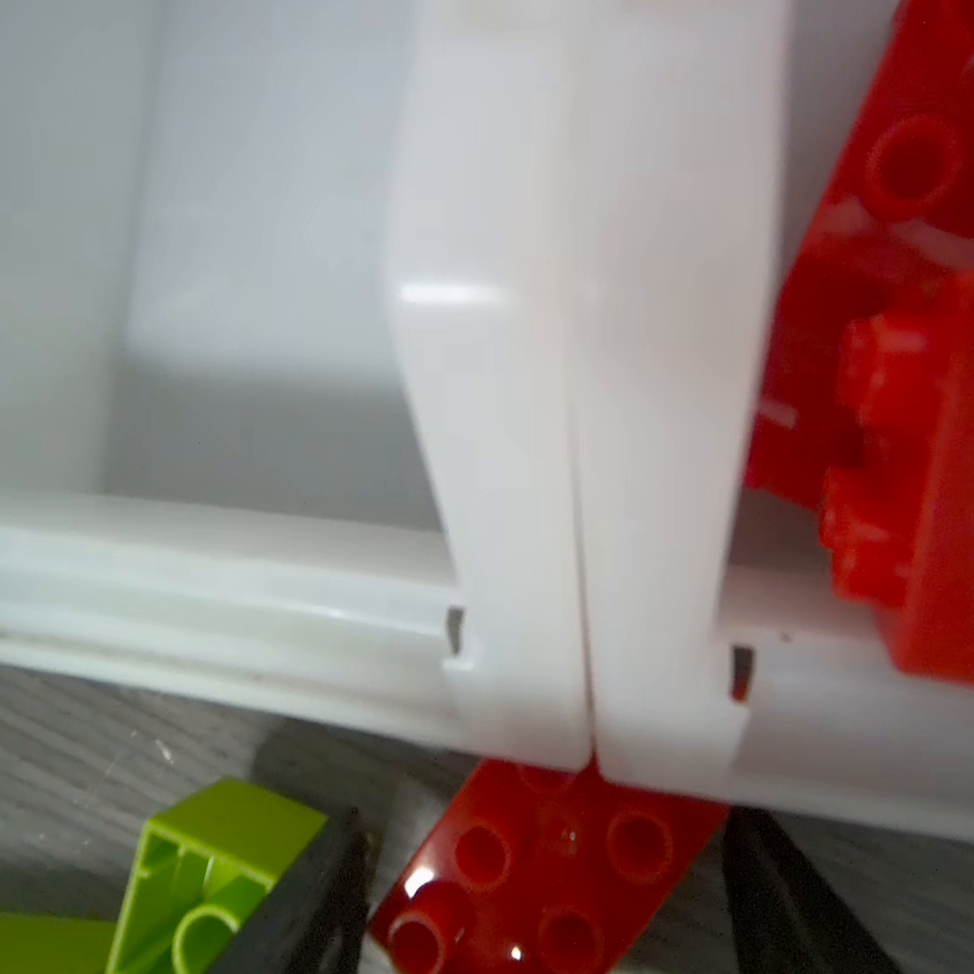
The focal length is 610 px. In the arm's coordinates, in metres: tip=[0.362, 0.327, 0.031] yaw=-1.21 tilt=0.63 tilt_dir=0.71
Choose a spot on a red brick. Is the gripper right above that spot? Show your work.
Red brick: at (529, 916)
Spot straight below the gripper: (547, 833)
Offset right in the picture ≈ -0.001 m
Offset up in the picture ≈ -0.008 m
Picture right, in the arm's axes = (cos(yaw), sin(yaw)) = (cos(-1.21), sin(-1.21)) = (0.353, -0.936)
Picture up, in the arm's axes = (-sin(yaw), cos(yaw)) = (0.936, 0.353)
Move = offset right · picture right + offset up · picture up = -0.001 · (0.353, -0.936) + (-0.008) · (0.936, 0.353) = (-0.008, -0.002) m
Target = tip + move = (0.362, 0.327) + (-0.008, -0.002) = (0.354, 0.325) m
Distance to move = √((-0.008)² + (-0.002)²) = 0.008 m
Lined up (within 0.02 m)? 0.008 < 0.02, so yes
